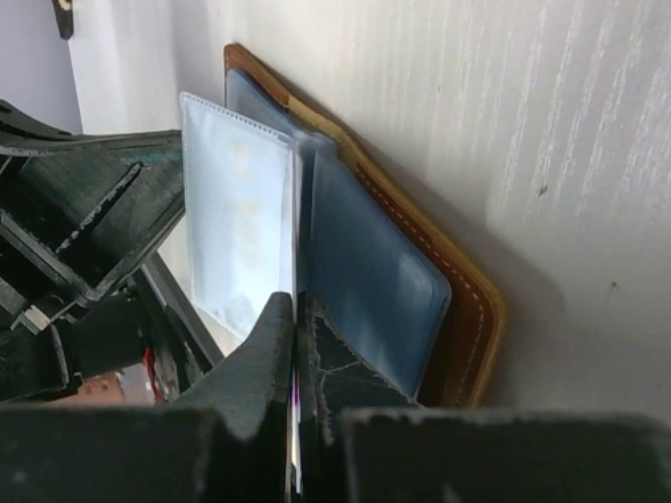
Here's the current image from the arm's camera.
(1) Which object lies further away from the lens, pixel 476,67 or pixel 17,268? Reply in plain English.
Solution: In terms of distance to the camera, between pixel 476,67 and pixel 17,268 the larger belongs to pixel 17,268.
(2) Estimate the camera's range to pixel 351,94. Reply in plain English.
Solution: From the lens, pixel 351,94 is about 153 mm away.
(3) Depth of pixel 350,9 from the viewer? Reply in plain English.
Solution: In this image, the depth of pixel 350,9 is roughly 144 mm.
